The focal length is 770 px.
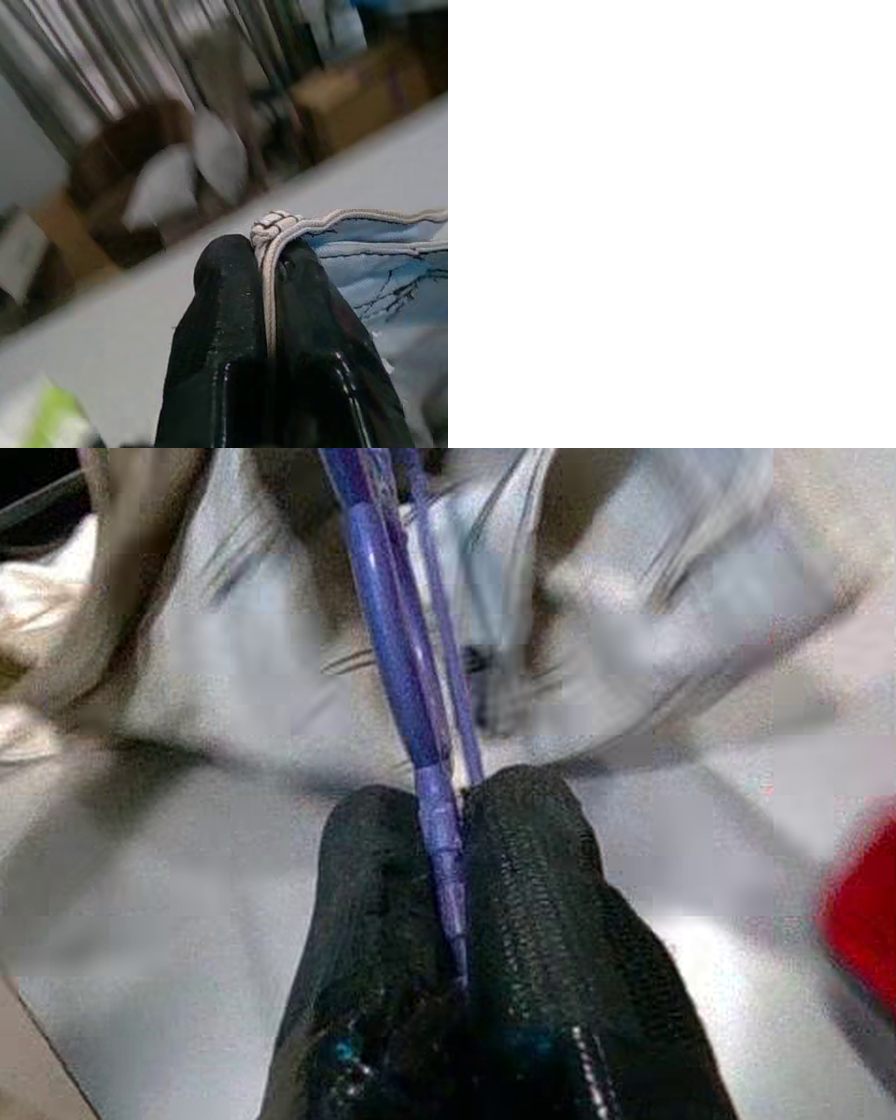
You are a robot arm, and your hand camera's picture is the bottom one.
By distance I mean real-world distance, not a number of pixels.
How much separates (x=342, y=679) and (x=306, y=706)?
0.059ft

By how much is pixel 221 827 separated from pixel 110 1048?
0.308 feet

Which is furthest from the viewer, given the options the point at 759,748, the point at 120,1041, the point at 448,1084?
the point at 759,748

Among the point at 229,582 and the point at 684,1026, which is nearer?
the point at 684,1026

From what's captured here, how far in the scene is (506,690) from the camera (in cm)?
27.8

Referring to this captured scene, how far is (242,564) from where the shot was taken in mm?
264

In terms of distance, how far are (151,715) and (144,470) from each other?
0.339 feet

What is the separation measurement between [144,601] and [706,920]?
0.801 ft

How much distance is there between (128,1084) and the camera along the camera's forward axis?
0.738 ft

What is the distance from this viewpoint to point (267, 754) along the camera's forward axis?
0.945ft

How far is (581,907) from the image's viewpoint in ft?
0.223

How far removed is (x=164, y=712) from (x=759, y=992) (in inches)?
9.62

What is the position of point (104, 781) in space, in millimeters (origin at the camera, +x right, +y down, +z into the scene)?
(-152, -1, 331)

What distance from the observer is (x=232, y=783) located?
31.9 centimetres

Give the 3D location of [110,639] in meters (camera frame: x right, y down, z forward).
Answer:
(-0.139, -0.059, 0.305)

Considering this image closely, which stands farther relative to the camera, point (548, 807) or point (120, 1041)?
point (120, 1041)

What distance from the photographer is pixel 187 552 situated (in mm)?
274

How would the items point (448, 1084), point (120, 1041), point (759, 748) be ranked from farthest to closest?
point (759, 748) > point (120, 1041) > point (448, 1084)

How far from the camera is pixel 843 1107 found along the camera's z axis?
0.216m

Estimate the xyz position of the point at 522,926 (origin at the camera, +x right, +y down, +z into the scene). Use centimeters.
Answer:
(0.6, 1.2, 6.6)

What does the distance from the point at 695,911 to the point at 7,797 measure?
0.289m

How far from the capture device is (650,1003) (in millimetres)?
63
